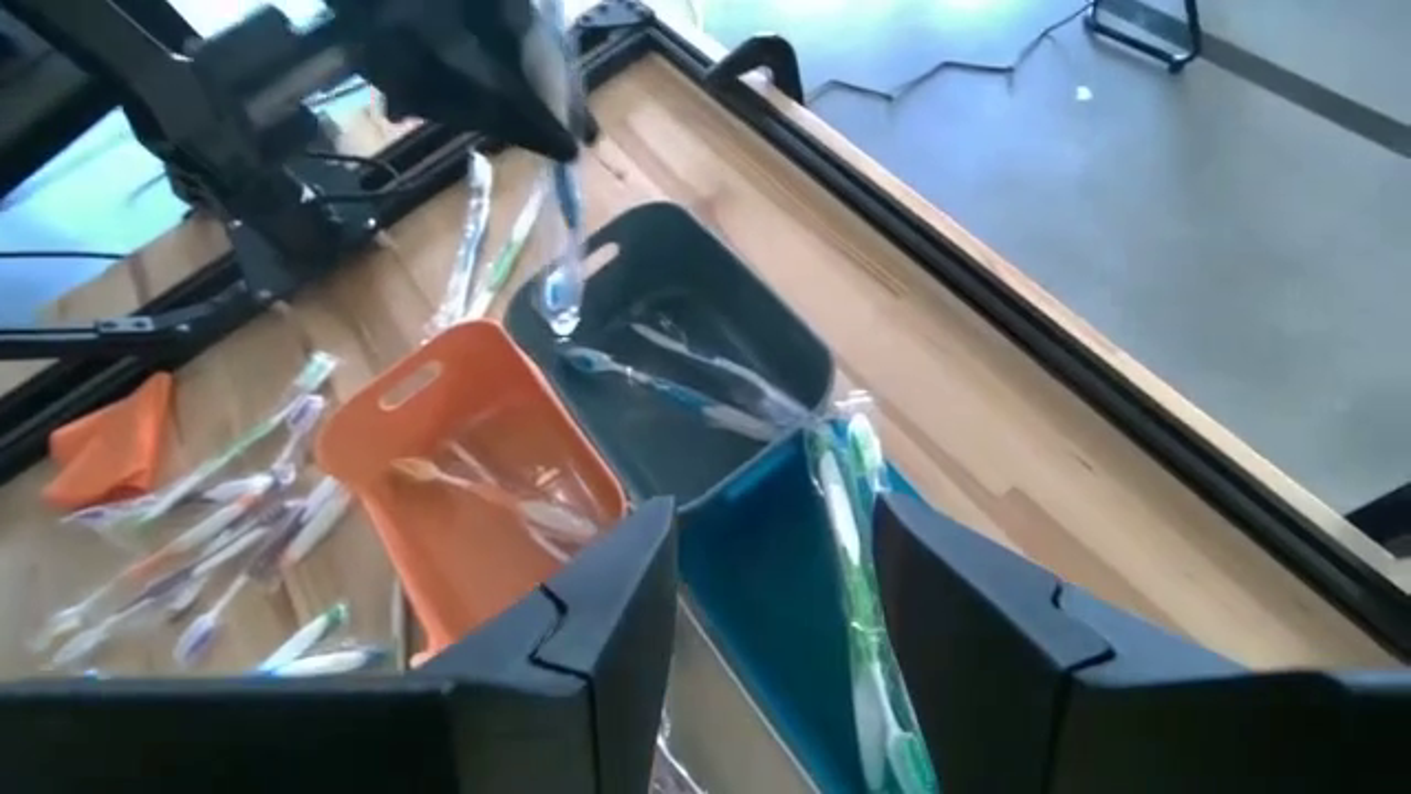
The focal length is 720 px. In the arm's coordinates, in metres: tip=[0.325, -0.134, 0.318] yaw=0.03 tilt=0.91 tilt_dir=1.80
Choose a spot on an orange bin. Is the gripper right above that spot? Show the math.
Orange bin: pixel (464, 400)
Where the gripper would land: (891, 724)
Error right in the picture ≈ -0.272 m
Error up in the picture ≈ 0.217 m
Picture right, in the arm's axes = (cos(yaw), sin(yaw)) = (cos(0.03), sin(0.03)) = (1.000, 0.030)
Picture up, in the arm's axes = (-sin(yaw), cos(yaw)) = (-0.030, 1.000)
Move = error right × picture right + error up × picture up = -0.272 × (1.000, 0.030) + 0.217 × (-0.030, 1.000) = (-0.279, 0.209) m
Goal = tip + move = (0.325, -0.134) + (-0.279, 0.209) = (0.046, 0.075) m
Length of the move = √((-0.279)² + 0.209²) = 0.349 m
Lined up (within 0.02 m)? 0.349 ≥ 0.02, so no
